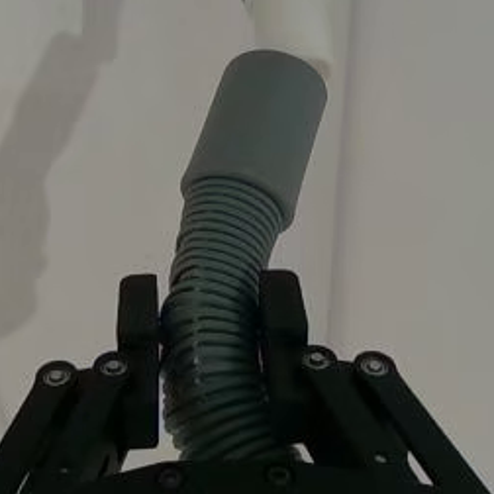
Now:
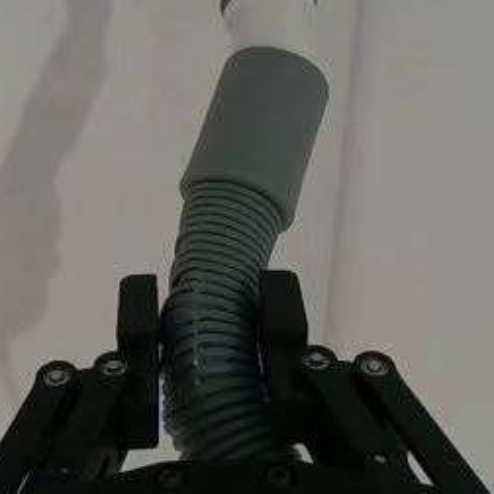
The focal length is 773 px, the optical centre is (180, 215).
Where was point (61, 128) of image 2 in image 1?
[56, 128]
